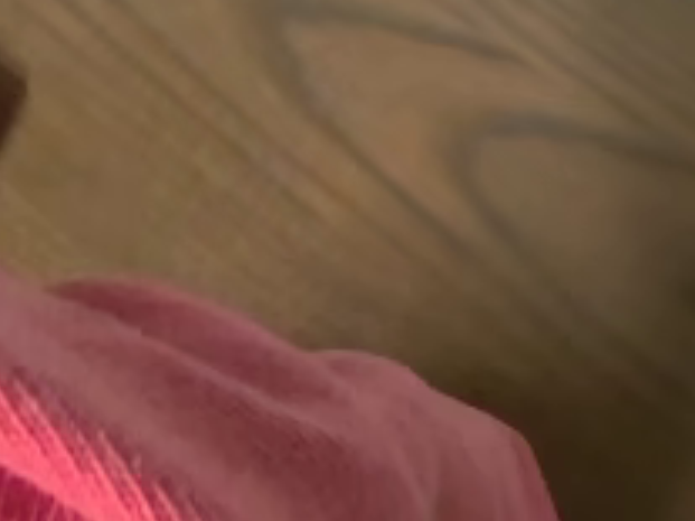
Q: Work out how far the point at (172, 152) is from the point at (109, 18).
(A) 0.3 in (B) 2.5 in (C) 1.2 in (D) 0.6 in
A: B
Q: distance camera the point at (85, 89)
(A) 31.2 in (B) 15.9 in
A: B
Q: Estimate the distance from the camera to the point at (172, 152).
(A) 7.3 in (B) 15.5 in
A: B
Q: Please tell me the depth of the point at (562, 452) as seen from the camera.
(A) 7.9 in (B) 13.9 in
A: B
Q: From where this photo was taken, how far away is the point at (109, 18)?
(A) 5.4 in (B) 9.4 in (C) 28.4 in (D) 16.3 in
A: D
